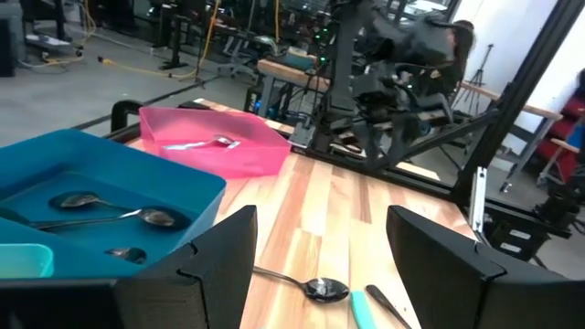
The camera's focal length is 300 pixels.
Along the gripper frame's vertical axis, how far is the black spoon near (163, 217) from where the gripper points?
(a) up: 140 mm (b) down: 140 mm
b
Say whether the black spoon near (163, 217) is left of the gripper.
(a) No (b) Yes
b
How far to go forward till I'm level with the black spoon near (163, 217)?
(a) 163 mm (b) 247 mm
b
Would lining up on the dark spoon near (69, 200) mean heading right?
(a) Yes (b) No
b
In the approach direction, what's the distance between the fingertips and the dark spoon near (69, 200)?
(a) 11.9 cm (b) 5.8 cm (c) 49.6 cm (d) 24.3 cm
d
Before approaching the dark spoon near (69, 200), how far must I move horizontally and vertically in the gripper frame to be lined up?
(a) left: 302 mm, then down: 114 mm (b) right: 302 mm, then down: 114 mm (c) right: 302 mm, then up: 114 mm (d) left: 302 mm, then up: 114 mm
a
